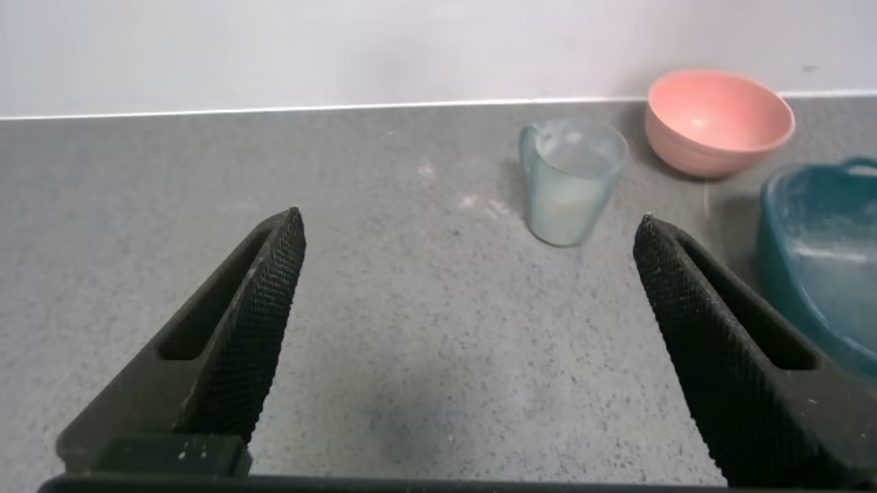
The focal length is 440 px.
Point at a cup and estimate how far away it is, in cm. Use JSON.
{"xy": [569, 181], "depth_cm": 38.8}
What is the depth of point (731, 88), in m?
0.512
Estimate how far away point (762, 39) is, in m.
0.549
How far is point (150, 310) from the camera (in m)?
0.440
